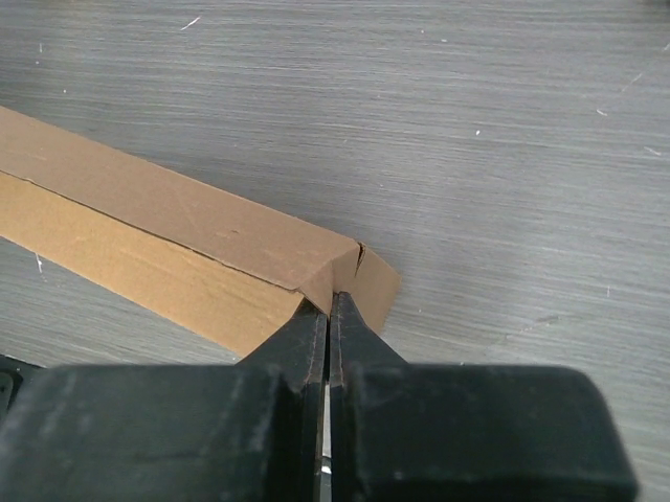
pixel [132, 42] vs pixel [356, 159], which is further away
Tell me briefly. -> My answer is pixel [132, 42].
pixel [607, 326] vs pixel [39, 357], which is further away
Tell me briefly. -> My answer is pixel [39, 357].
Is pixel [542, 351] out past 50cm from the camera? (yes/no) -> no
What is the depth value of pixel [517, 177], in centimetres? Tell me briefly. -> 33.0cm from the camera.
